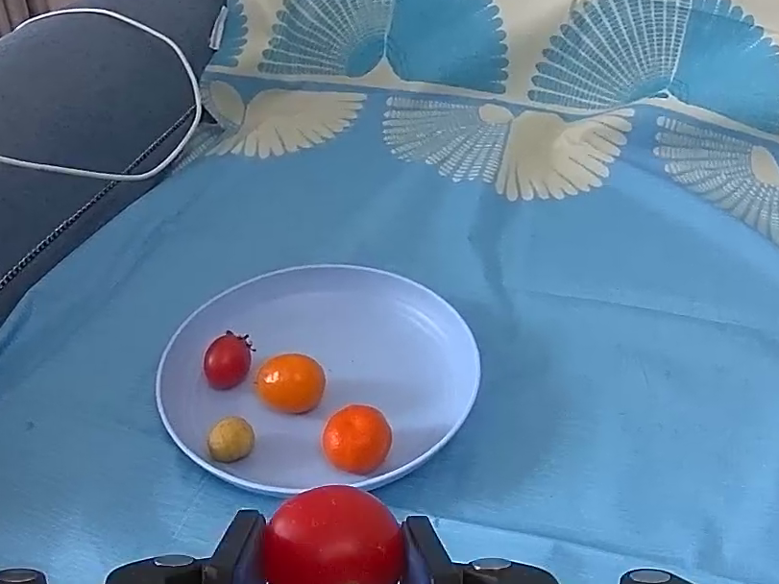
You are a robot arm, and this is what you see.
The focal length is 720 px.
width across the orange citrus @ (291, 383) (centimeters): 4.1
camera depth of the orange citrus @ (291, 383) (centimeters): 41.1
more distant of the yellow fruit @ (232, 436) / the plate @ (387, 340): plate
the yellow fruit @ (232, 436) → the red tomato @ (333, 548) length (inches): 10.9
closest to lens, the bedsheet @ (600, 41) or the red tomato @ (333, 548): red tomato
